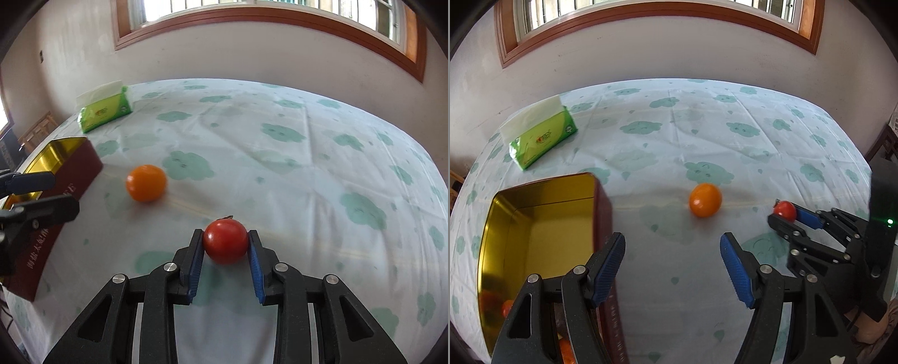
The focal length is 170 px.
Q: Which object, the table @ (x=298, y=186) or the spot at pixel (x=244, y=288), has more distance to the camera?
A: table @ (x=298, y=186)
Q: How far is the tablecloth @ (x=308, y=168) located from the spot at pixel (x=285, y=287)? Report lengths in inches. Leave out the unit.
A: 5.9
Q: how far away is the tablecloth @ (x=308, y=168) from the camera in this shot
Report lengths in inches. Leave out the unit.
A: 7.0
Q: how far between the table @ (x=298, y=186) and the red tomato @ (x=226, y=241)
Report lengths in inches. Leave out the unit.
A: 4.0
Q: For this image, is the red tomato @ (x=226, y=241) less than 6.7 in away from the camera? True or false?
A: true
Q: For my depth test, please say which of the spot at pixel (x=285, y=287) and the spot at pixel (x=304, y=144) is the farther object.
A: spot at pixel (x=304, y=144)
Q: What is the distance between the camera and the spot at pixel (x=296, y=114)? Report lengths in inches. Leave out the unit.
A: 10.7
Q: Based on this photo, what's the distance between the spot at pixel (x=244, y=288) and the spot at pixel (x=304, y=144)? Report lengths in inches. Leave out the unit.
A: 7.5
